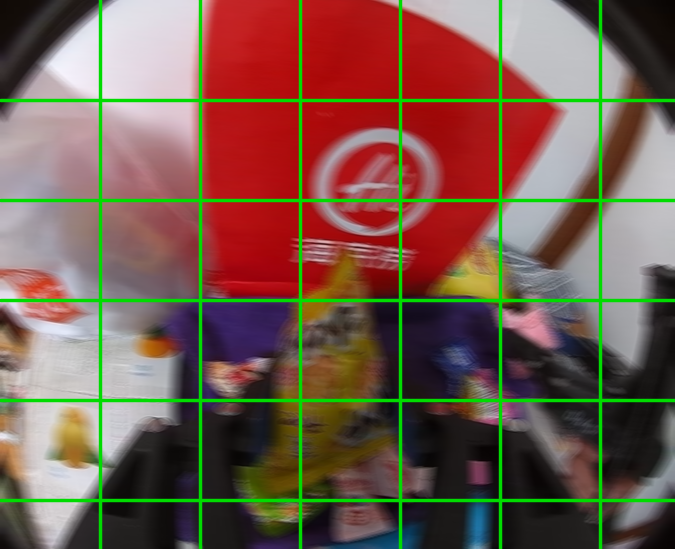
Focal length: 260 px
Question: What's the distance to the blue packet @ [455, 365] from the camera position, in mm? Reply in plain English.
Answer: About 248 mm.

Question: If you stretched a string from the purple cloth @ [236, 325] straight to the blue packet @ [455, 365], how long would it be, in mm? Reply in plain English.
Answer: I'd say 225 mm.

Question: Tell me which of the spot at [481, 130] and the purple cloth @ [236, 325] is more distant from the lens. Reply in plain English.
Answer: The purple cloth @ [236, 325], by depth.

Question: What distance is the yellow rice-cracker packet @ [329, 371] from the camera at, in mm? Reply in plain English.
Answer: Somewhere near 84 mm.

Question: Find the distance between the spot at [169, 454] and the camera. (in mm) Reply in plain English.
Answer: Around 56 mm.

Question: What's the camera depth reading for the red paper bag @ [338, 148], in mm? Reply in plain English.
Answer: Somewhere near 132 mm.

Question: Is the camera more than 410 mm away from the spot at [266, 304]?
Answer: No

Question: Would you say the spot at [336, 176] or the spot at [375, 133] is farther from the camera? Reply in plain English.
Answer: That would be the spot at [336, 176].

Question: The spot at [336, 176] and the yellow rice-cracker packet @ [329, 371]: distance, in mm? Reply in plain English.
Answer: About 117 mm.

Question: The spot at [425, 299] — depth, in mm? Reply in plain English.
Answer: I'd estimate 271 mm.

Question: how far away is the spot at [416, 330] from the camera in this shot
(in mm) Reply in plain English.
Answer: Roughly 276 mm.

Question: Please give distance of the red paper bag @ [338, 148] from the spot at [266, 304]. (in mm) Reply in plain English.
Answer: They're about 145 mm apart.

